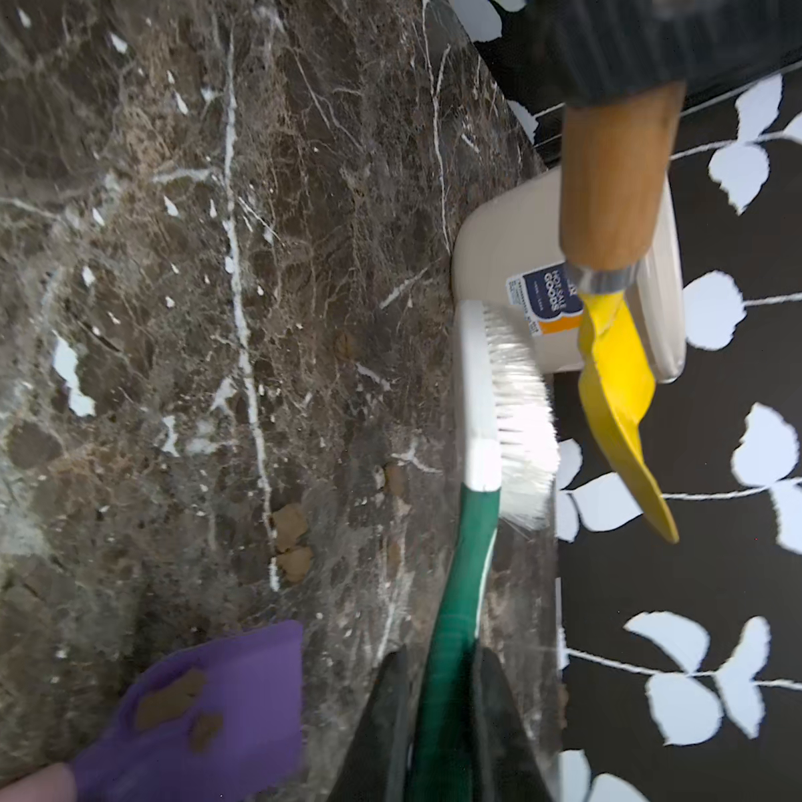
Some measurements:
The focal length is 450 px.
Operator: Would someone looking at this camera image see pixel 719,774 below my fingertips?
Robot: Yes
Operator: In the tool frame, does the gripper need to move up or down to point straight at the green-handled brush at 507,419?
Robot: Up
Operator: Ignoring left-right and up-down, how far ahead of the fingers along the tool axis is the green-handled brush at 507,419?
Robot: 5.4 cm
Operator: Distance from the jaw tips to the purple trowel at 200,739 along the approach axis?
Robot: 5.7 cm
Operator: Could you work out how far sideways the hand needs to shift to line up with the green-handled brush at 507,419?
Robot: 2.1 cm to the right
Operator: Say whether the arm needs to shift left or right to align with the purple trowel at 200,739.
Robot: Left
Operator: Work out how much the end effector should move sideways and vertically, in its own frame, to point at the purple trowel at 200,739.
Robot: 10.6 cm to the left, 12.7 cm down
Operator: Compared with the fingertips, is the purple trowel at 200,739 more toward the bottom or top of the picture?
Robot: Bottom
